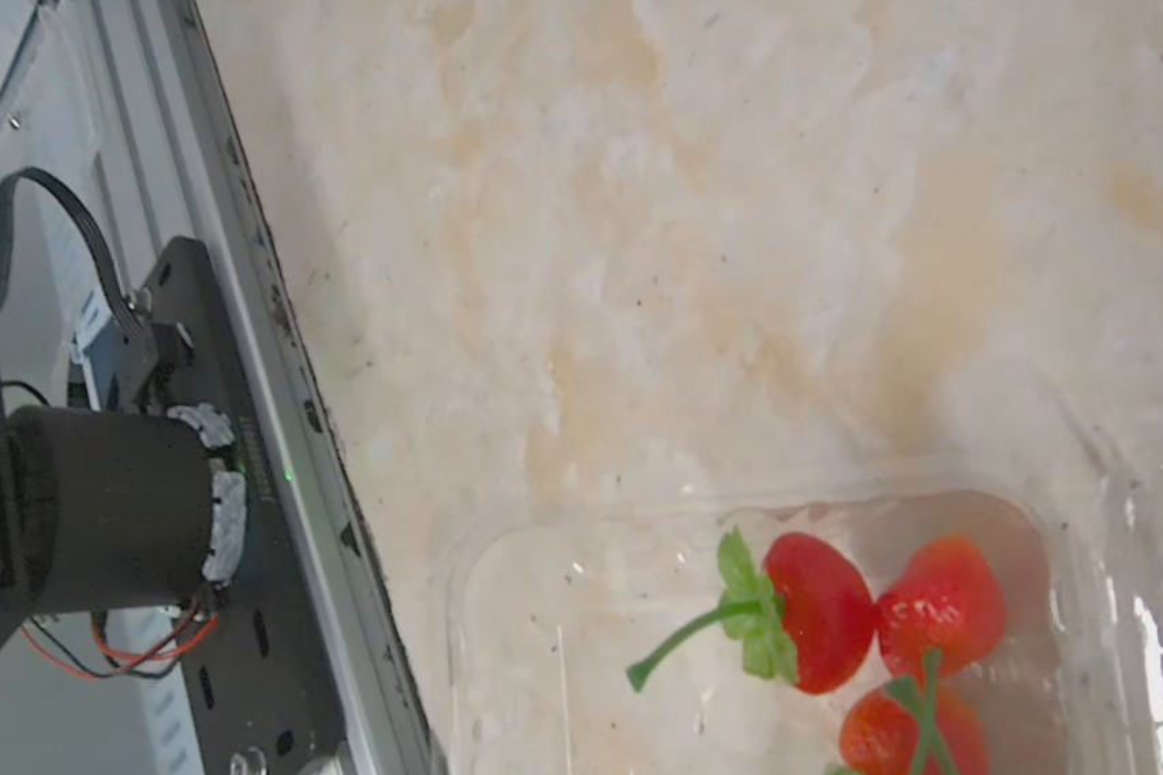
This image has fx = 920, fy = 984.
The width of the strawberry near (938, 607) is 0.9 inches.
